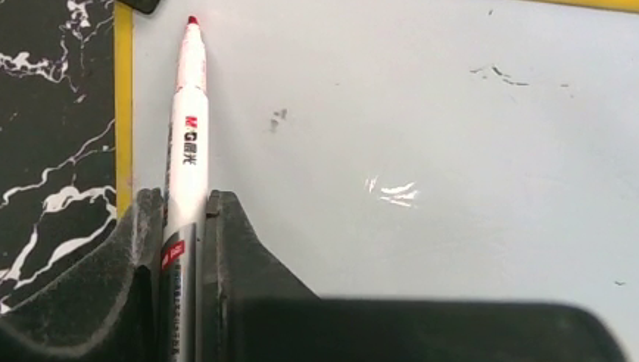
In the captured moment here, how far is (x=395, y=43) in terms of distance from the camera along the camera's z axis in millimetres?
182

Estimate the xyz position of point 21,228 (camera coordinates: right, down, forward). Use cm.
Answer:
(-16.1, 2.7, 32.8)

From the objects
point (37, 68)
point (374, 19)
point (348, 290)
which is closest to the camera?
point (374, 19)

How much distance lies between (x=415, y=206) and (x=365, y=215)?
0.016 meters

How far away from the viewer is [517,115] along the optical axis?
0.192 meters

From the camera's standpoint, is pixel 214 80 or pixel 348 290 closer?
pixel 214 80

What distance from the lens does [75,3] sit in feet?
1.265

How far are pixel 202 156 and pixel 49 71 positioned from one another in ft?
0.864

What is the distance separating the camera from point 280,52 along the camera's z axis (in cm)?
18.5

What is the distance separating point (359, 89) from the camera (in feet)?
0.621

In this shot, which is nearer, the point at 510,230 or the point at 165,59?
the point at 165,59

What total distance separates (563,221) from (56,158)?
0.261m

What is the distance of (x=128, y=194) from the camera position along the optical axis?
21.3 centimetres

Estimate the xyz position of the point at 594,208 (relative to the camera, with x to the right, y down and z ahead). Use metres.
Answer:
(0.081, 0.008, 0.206)

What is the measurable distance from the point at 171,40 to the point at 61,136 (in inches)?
7.79

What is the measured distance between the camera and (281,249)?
0.221 m

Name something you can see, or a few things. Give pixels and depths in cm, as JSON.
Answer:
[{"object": "marker", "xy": [189, 119], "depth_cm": 15.2}]

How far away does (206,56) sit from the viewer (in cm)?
18.6
